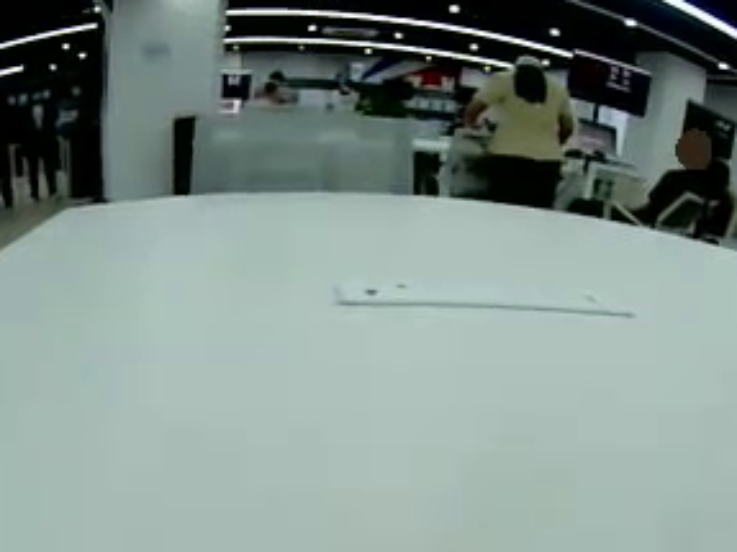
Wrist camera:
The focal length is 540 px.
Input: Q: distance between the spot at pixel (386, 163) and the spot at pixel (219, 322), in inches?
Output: 32.4 in.
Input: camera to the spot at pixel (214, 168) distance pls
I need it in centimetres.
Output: 116.9 cm.
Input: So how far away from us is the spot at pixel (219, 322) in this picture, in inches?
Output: 15.7 in.
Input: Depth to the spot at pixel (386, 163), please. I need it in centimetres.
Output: 115.9 cm.
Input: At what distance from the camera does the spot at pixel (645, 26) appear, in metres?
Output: 5.441 m.
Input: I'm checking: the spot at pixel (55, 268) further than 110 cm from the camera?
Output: No.
